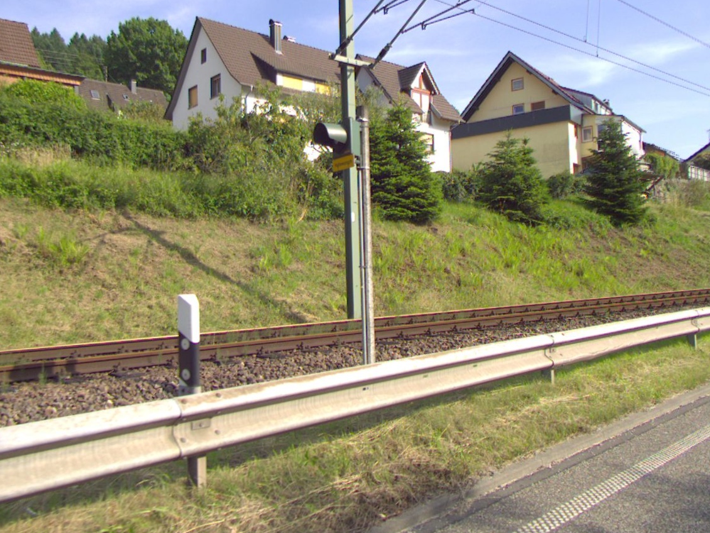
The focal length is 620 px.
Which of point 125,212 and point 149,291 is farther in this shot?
point 125,212

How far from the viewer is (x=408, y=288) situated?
18.9 meters

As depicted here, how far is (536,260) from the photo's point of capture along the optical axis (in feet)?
83.0

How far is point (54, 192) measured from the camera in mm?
14640

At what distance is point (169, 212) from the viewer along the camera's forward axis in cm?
1685

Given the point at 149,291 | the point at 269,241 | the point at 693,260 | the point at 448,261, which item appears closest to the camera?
the point at 149,291

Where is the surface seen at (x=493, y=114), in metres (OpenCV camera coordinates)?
(13.37, -14.40, 63.47)

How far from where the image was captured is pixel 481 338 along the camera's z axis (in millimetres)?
9401

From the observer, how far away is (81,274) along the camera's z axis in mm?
13068

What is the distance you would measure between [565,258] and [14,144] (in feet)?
71.0

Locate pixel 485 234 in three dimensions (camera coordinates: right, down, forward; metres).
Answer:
(5.04, -1.21, 25.49)

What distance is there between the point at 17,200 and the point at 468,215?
18.1 meters

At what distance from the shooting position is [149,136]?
19.5 meters

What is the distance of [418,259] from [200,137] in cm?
791

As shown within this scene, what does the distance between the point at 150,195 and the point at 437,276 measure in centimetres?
933

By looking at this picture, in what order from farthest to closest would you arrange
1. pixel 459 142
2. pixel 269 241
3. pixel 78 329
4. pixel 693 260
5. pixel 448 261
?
1. pixel 459 142
2. pixel 693 260
3. pixel 448 261
4. pixel 269 241
5. pixel 78 329

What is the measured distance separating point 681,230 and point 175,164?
29799 millimetres

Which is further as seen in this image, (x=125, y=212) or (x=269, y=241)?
(x=269, y=241)

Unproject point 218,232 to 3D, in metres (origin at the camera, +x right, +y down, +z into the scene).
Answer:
(-3.86, -0.92, 17.27)

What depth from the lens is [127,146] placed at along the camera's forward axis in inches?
747

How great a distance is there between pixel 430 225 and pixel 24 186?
567 inches

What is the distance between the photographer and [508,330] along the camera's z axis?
10112 millimetres

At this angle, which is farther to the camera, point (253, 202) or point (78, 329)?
point (253, 202)
